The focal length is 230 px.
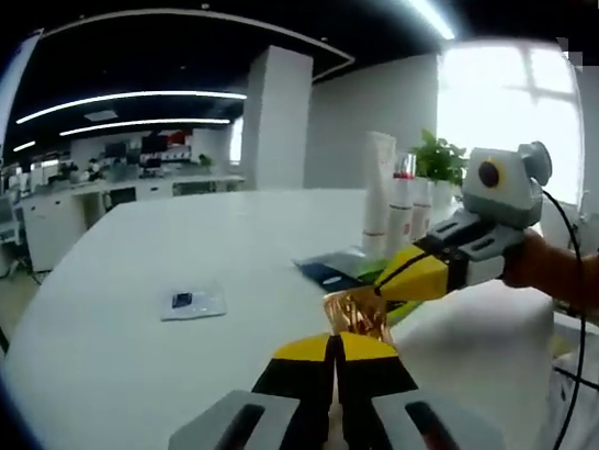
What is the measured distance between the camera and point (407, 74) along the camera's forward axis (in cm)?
219.1

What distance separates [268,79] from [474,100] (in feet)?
7.952

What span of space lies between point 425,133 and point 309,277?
1.117 metres

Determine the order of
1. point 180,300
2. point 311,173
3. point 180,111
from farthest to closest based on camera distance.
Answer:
point 180,111, point 311,173, point 180,300

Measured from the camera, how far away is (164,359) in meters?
0.125

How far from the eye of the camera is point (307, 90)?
9.120 feet

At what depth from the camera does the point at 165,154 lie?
14.610 ft

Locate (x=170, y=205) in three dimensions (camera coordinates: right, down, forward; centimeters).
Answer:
(-42.0, -6.1, 67.0)

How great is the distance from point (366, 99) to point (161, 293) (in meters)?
3.248

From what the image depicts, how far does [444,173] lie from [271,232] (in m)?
0.887

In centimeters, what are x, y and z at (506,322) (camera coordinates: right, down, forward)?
(20.2, 9.9, 14.7)

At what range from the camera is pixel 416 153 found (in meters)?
1.011

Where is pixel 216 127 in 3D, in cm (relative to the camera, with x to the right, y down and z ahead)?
(-205.0, -230.5, 501.8)

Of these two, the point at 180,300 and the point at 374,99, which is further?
the point at 374,99

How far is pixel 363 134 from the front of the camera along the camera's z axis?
112.24 inches

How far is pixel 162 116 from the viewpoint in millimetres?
4304

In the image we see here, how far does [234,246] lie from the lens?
1.174 feet

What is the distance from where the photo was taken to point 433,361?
12.6cm

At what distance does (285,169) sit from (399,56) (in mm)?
2152

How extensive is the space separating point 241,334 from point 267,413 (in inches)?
4.87

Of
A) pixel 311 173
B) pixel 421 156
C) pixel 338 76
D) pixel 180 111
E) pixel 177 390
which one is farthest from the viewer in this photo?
pixel 180 111

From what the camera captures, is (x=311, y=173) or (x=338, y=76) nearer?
(x=338, y=76)
